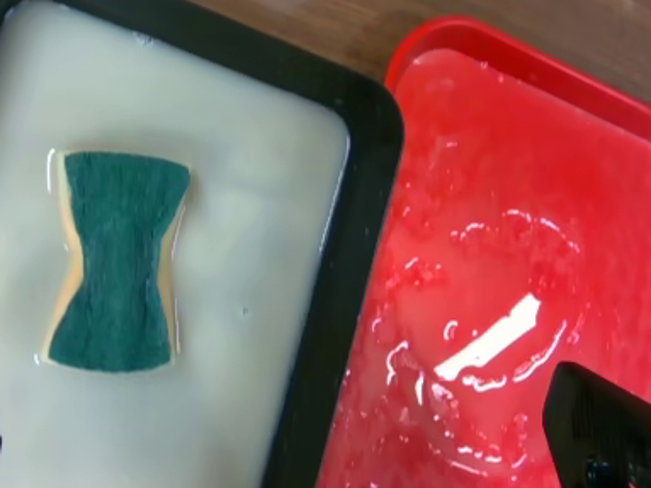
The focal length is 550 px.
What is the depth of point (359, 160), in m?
0.273
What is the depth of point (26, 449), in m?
0.232
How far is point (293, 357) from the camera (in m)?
0.271
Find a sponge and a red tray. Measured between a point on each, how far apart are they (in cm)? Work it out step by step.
Sponge: pixel (121, 189), depth ≈ 21.9 cm
Red tray: pixel (570, 228), depth ≈ 33.4 cm
Offset across the image ≈ 24.2 cm
Depth offset = 33.4 − 21.9 = 11.5 cm
Straight-line distance = √(offset across the image² + depth offset²) = √(24.2² + 11.5²) = 26.8 cm
